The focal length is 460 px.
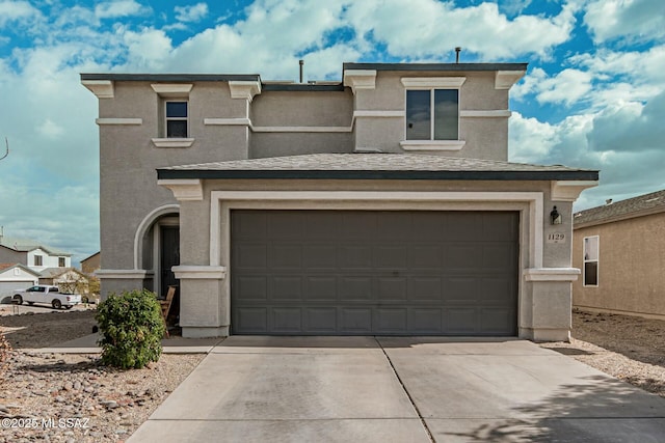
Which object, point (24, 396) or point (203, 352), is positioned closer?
point (24, 396)

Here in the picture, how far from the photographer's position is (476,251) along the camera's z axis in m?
9.31

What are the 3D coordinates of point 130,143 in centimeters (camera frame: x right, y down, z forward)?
(-546, -211, 1230)

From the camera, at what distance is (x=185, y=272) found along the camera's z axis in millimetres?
8906

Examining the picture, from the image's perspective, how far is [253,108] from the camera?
42.4 ft

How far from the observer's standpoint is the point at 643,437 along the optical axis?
4492mm

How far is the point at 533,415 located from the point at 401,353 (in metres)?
2.98

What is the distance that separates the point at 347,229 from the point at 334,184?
100 cm

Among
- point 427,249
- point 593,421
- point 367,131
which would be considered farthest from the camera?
point 367,131

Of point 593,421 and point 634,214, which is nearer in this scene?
point 593,421

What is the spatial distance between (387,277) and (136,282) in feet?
22.8

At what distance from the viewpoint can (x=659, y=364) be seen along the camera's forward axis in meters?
7.45

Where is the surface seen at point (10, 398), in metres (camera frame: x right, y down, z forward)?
(-3.74, 2.07, 5.30)

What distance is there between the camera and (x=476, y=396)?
5586 millimetres

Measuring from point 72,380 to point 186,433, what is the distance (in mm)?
2559

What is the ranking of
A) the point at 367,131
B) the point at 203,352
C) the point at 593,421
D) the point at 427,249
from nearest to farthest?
the point at 593,421 → the point at 203,352 → the point at 427,249 → the point at 367,131

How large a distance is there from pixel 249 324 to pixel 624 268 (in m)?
11.4

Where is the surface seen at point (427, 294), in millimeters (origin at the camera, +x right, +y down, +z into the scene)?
(1940, 1484, 9289)

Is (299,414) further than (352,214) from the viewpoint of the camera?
No

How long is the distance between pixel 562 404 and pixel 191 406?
4339 mm

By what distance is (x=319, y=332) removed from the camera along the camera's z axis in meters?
9.22

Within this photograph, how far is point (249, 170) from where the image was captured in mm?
8742

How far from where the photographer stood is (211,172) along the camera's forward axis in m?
8.72
